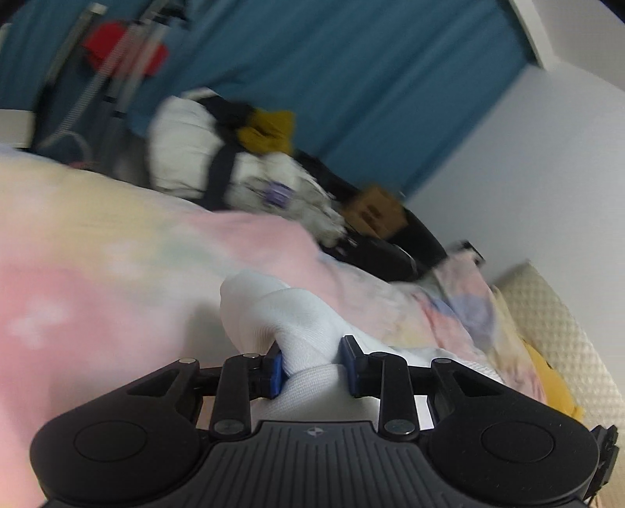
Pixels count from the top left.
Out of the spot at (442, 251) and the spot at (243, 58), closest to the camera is the spot at (243, 58).
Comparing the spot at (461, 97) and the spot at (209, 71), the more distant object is the spot at (461, 97).
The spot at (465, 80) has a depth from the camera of 1.35 meters.
